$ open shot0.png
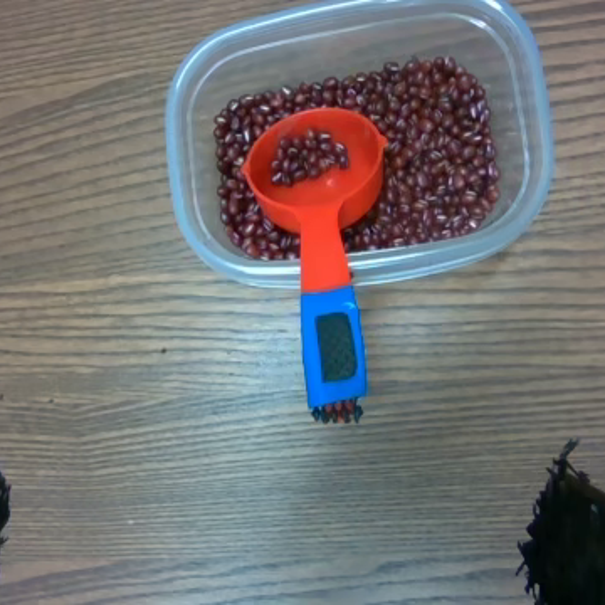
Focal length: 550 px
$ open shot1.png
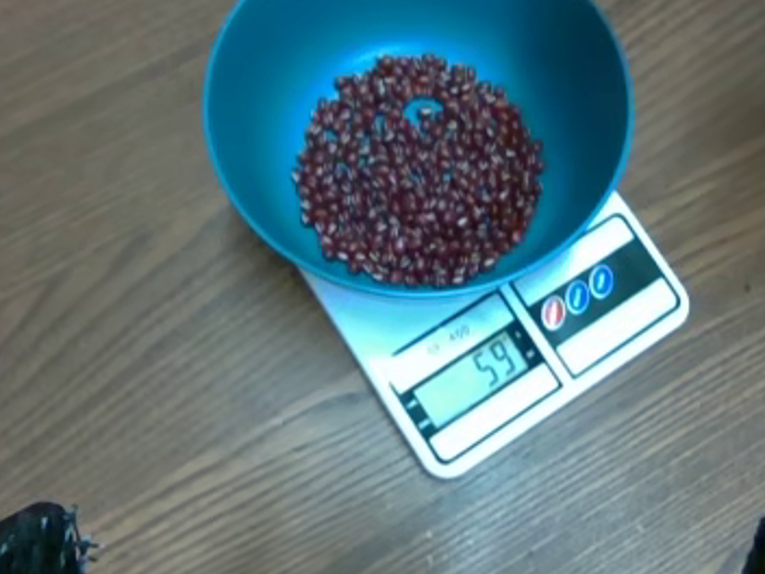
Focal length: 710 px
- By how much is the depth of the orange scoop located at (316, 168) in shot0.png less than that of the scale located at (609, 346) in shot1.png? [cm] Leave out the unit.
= 6.1
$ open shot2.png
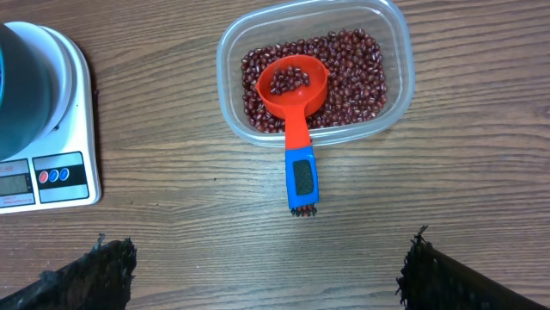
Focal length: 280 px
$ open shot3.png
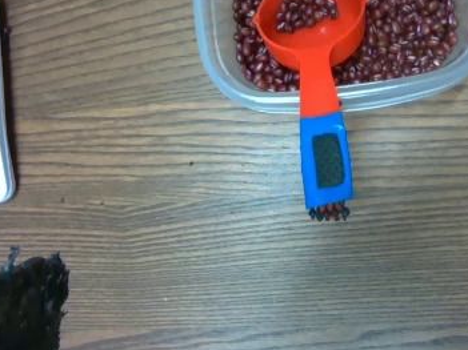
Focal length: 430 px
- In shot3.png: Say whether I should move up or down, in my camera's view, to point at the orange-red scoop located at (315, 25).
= up
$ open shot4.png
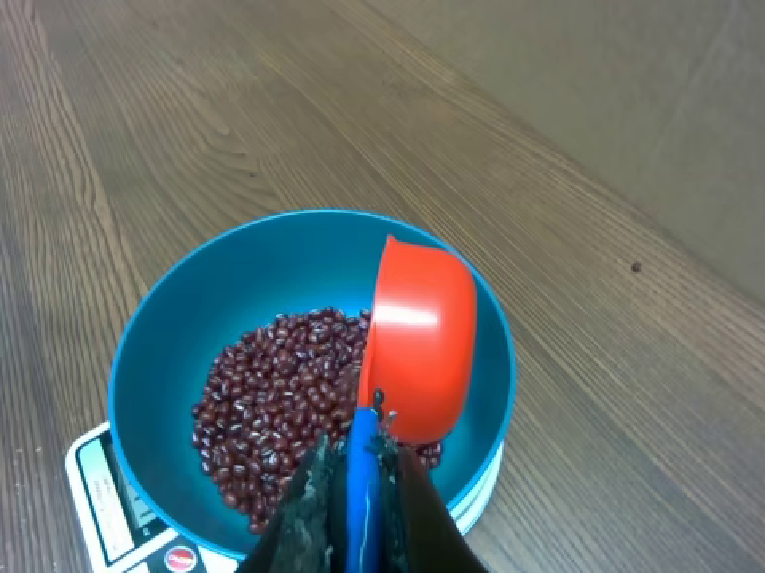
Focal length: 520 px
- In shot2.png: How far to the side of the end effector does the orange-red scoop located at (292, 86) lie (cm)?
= 1.8 right
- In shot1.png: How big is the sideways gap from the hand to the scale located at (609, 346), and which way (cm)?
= 8.8 right
